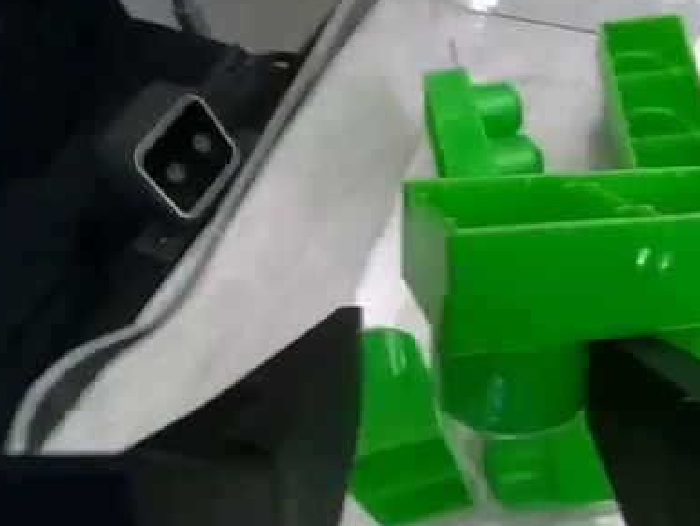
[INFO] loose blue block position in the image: loose blue block not visible
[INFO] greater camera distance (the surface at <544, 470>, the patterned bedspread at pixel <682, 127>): no patterned bedspread in this image
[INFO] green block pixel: <615, 263>
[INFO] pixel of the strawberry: no strawberry in this image
